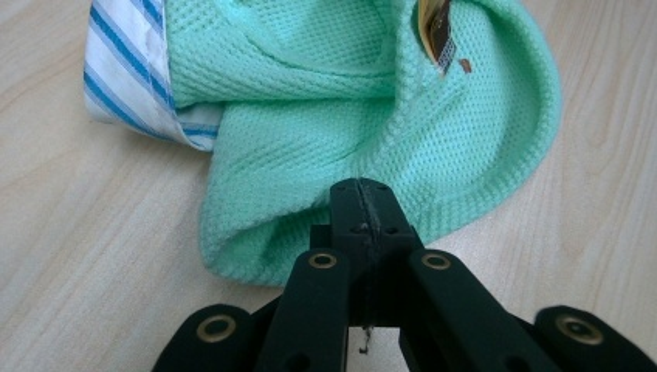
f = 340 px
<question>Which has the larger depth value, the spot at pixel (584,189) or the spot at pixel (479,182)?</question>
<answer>spot at pixel (584,189)</answer>
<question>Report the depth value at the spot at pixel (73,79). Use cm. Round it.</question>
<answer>12</answer>
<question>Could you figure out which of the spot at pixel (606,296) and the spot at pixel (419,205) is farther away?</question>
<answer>spot at pixel (606,296)</answer>
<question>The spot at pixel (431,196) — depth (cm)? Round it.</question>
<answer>10</answer>
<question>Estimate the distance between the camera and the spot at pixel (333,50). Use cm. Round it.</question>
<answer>11</answer>
